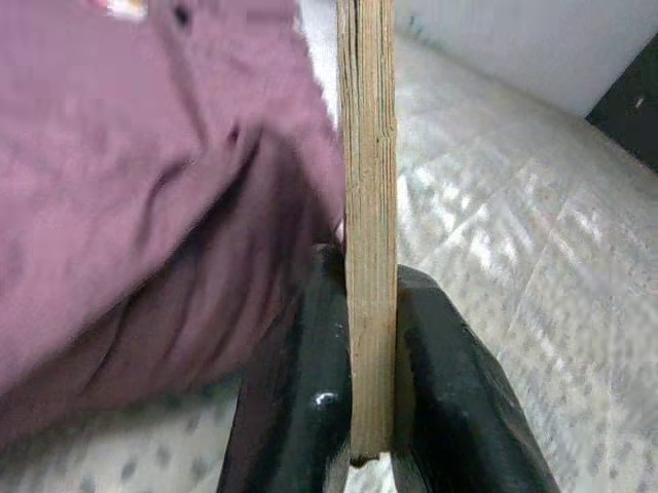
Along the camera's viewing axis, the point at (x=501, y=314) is 358 mm out.
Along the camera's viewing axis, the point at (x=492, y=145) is 734 mm out.
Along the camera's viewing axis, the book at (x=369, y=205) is 73 mm out.
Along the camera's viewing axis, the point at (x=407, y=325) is 70 mm out.
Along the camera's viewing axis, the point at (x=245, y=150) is 189 mm out.
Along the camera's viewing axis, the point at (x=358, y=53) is 74 mm out.
